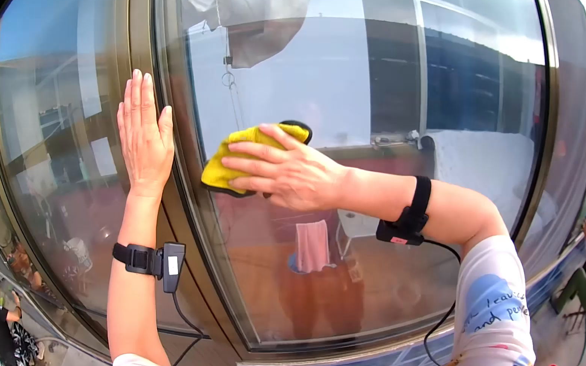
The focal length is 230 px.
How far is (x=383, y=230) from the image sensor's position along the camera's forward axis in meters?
0.311

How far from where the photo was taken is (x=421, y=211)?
0.250 meters

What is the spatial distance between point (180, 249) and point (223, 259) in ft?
0.591

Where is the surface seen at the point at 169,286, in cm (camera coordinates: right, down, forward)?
(-16.2, 13.6, 25.1)

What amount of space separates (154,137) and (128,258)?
0.154m

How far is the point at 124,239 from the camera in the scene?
0.227m

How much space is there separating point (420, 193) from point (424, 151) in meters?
1.557

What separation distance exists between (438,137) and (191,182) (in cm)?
176.8

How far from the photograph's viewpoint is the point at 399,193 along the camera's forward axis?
0.262 meters

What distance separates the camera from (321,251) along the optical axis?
135.8cm

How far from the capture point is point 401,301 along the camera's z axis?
4.129 feet

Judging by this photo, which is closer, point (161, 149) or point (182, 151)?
point (161, 149)

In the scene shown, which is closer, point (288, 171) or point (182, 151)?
point (288, 171)

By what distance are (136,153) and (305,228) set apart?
1.106 m

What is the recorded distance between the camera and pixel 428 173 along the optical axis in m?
1.544

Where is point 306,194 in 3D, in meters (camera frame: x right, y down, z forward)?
(0.017, 0.015, 0.299)

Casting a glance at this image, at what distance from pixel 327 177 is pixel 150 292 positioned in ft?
0.905

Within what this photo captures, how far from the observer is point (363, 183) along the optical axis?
27.8 cm

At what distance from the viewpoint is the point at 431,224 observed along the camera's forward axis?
24.7 cm

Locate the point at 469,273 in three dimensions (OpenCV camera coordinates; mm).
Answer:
(200, 101, 191)
